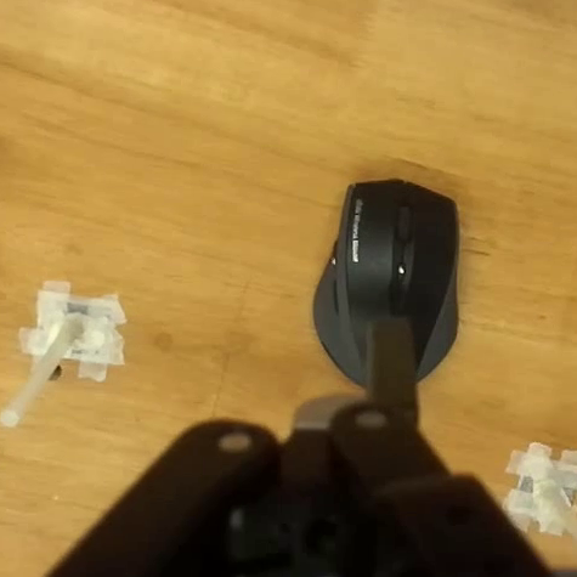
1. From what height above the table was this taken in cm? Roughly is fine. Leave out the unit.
43
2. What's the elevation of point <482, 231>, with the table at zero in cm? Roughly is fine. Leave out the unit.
0
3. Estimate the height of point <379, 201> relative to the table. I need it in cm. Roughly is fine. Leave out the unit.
2
